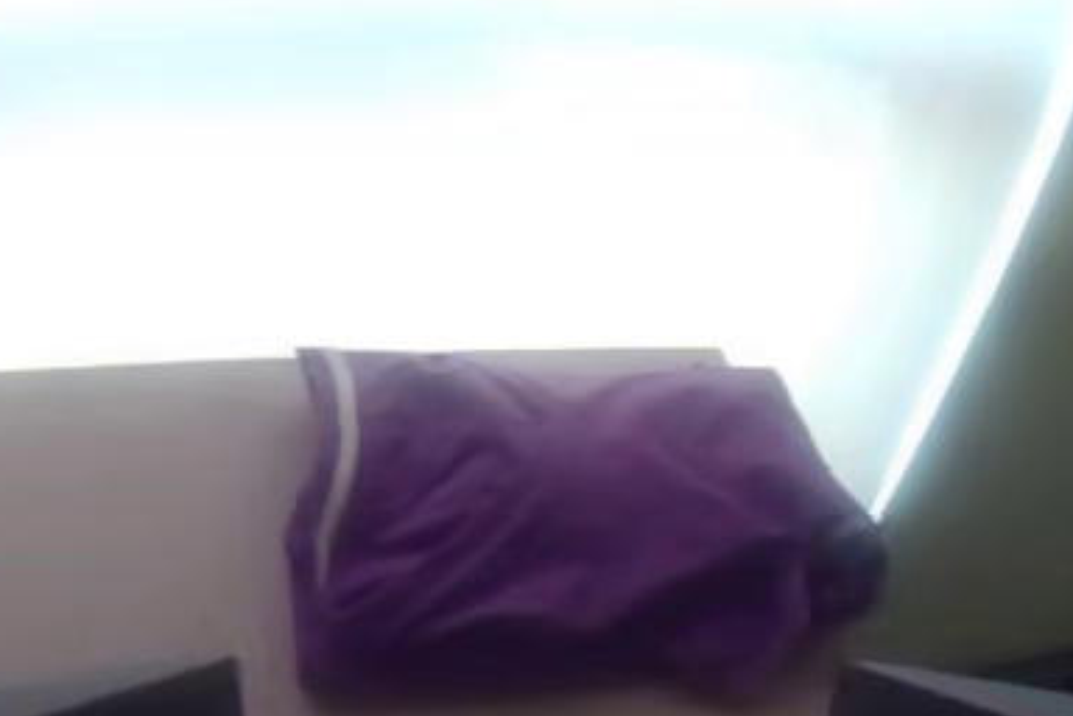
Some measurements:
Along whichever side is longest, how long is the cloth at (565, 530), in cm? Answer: around 27.6 cm
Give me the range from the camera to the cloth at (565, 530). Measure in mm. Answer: Approximately 441 mm.
